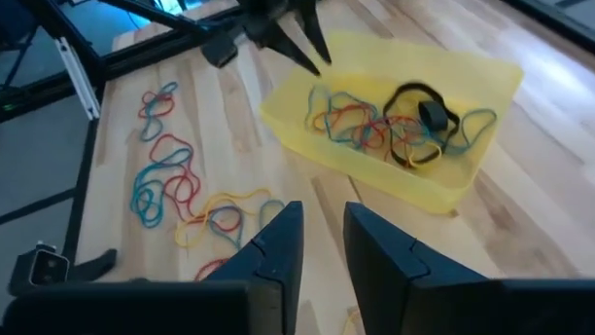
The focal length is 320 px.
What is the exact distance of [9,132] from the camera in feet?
7.249

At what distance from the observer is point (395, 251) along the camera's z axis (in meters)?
0.071

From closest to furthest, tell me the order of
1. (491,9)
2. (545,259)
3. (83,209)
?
(545,259), (83,209), (491,9)

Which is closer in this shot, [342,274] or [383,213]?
[342,274]

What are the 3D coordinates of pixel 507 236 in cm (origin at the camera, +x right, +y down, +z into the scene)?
(20.5, 6.7, 30.5)

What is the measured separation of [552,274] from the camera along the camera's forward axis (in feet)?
0.913

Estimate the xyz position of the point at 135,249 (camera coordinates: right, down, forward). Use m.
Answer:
(-0.200, 0.102, 0.393)

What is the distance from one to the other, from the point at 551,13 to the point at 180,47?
25.29 inches

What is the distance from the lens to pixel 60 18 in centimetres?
54.8

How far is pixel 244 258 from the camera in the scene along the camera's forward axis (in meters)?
0.067

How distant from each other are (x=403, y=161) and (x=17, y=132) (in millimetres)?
2754

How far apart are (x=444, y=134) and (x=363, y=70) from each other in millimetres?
170

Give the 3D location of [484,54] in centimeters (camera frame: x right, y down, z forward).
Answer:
(27.3, -16.5, 45.3)

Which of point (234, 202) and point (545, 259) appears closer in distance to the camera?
point (545, 259)

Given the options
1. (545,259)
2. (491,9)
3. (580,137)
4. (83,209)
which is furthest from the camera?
(491,9)

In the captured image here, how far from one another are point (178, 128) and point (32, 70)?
10.163ft

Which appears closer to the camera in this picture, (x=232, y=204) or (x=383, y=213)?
(x=383, y=213)

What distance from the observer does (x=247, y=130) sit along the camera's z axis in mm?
471

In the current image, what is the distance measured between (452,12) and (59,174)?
2.090 metres

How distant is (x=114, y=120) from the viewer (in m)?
0.564

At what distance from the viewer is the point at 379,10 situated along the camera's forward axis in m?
0.580

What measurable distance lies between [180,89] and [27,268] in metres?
0.351

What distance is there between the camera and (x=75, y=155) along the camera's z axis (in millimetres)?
1901
